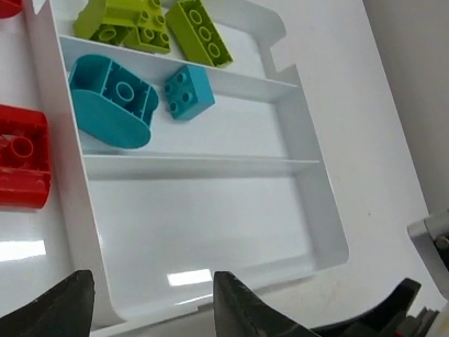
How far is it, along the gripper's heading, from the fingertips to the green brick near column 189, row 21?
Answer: 28.2 cm.
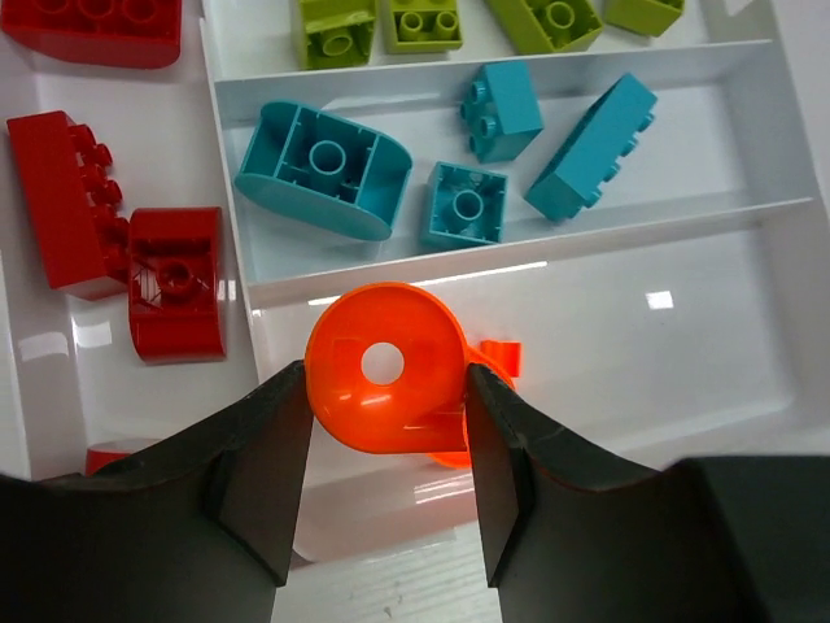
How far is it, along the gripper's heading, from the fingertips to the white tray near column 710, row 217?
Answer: 9.9 cm.
